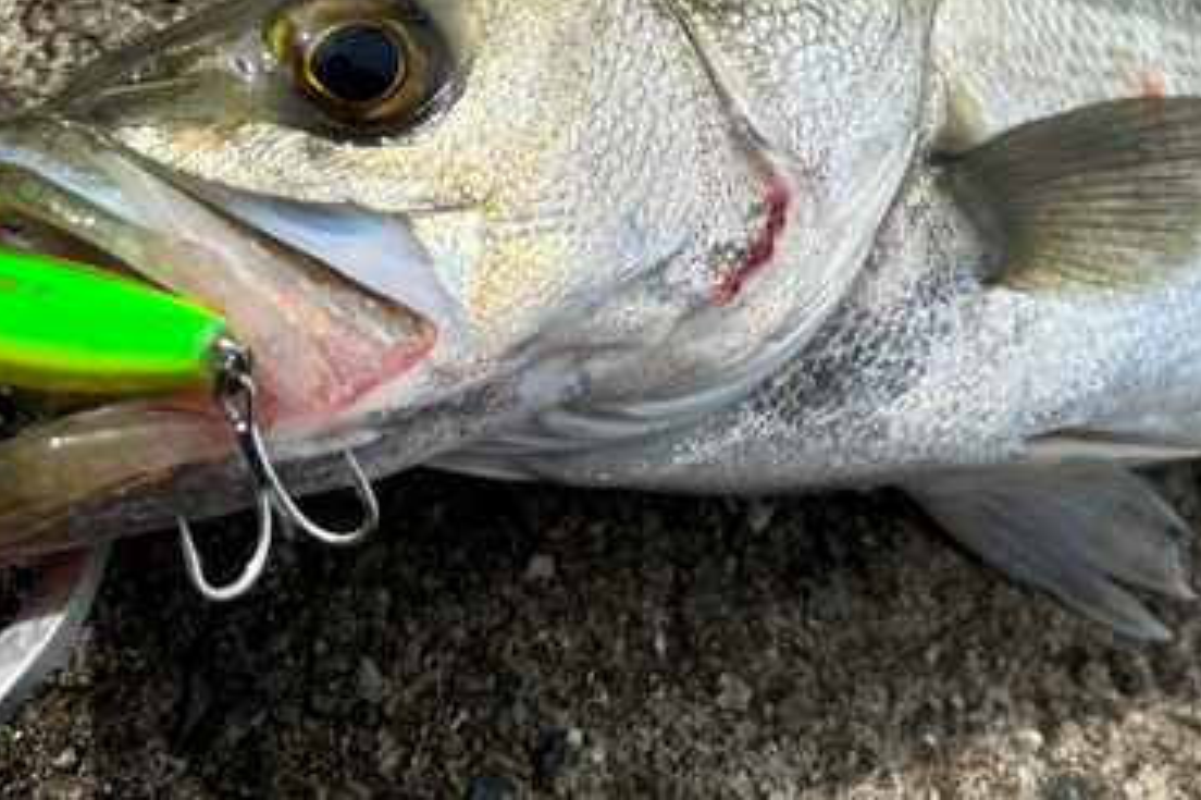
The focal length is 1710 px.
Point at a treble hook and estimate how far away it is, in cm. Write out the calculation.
Pixel: (265, 481)
Edges: (236, 344), (249, 589)
Apparent size = √((249 − 236)² + (589 − 344)²) = 245 px
Physical size ≈ 3.6 cm
Depth = focal length × physical size / apparent size = 1710 × 3.6 / 245 = 25.1 cm
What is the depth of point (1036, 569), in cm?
37.3
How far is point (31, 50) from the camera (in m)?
0.358
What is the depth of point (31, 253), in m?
0.264
